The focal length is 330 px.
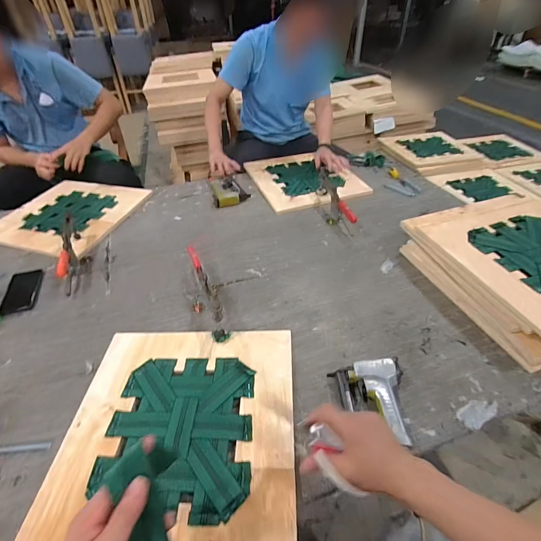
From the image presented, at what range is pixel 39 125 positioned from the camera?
4.548 ft

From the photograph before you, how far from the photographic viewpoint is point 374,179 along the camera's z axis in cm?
132.4

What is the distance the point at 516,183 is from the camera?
1614 mm

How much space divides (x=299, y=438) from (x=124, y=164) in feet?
4.46

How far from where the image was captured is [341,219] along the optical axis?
1095 millimetres

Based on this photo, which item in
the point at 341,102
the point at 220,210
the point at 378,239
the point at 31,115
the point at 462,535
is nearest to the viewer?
the point at 462,535

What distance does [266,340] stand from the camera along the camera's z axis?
735mm

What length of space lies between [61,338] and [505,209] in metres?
1.22

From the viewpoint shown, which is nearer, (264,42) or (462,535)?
(462,535)

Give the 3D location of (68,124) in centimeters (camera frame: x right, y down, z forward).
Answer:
(-89.0, -64.4, 143.9)

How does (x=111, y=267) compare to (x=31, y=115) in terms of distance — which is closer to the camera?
(x=111, y=267)

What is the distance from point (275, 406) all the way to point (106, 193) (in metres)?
1.11

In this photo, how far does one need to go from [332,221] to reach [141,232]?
65.0 cm

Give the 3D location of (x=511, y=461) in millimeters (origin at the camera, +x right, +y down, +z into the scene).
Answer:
(728, 575, 987)

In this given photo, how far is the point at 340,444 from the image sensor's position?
0.46 metres

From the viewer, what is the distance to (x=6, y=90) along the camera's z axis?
127.0 cm

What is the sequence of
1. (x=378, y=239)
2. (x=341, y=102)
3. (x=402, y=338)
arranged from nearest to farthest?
(x=402, y=338), (x=378, y=239), (x=341, y=102)

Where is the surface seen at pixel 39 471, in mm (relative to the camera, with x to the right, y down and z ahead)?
(-391, 340, 554)

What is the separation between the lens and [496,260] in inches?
29.69

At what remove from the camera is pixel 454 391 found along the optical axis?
644 mm

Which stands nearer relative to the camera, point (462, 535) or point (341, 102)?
point (462, 535)

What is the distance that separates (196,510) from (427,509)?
324 mm

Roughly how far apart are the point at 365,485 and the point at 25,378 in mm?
691
